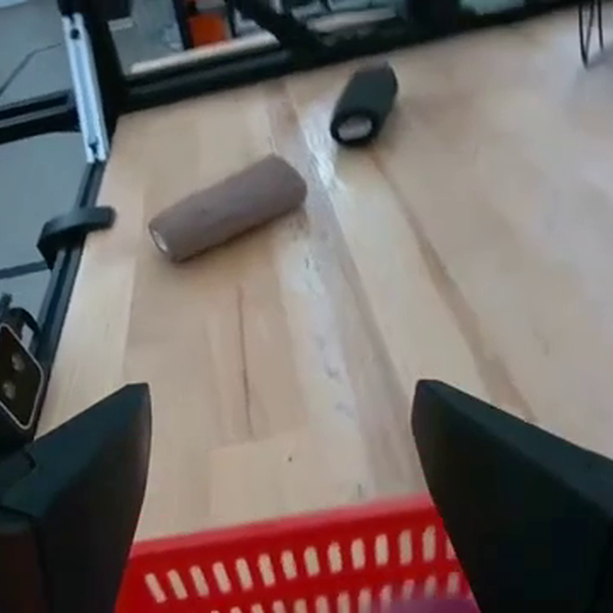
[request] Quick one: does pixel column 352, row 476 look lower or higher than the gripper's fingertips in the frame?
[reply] Lower
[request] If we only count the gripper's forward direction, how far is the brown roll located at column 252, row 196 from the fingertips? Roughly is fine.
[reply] 28 centimetres
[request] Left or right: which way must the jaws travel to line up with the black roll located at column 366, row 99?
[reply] Right
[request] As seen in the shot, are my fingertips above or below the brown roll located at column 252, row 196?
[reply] Below
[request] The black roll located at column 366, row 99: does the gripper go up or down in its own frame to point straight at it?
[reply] Up
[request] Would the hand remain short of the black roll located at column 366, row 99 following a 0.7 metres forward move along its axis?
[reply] No
